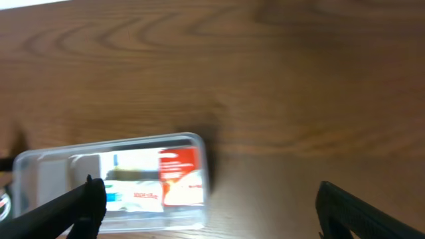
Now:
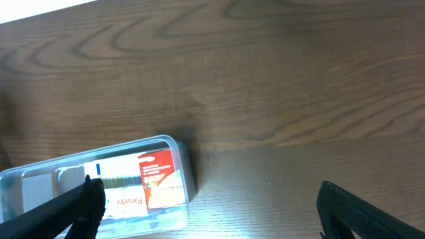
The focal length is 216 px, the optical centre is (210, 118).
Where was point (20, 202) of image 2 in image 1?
[35, 186]
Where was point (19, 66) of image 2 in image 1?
[43, 50]
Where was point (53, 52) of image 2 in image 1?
[79, 38]
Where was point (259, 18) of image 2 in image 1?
[291, 26]
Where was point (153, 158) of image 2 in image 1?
[174, 155]
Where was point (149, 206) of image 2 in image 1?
[165, 203]
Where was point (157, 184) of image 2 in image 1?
[175, 181]
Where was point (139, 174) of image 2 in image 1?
[157, 169]
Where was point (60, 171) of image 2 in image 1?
[75, 158]
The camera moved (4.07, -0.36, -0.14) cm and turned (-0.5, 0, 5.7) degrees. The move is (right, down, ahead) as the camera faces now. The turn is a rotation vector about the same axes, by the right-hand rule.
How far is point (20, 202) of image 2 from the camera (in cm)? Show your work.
Same point in image 1: (35, 186)
Lens distortion: small
Corrected for the turn = (35, 186) rotated by (0.5, 0, -5.7) degrees = (43, 201)
Disparity in x = 43 - 20 = 23 px
Pixels from centre = 43 - 210 = -167 px
Depth = (focal length * move right - pixels from centre * move ahead) / disparity = (216 * 4.07 - (-167) * (-0.14)) / 23 = (879.12 - 23.38) / 23 = 855.74 / 23 = 37.2 cm
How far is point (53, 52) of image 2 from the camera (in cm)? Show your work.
Same point in image 1: (79, 38)
Lens distortion: small
Corrected for the turn = (79, 38) rotated by (0.5, 0, -5.7) degrees = (71, 49)
Disparity in x = 71 - 53 = 18 px
Pixels from centre = 71 - 210 = -139 px
Depth = (focal length * move right - pixels from centre * move ahead) / disparity = (216 * 4.07 - (-139) * (-0.14)) / 18 = (879.12 - 19.46) / 18 = 859.66 / 18 = 47.8 cm
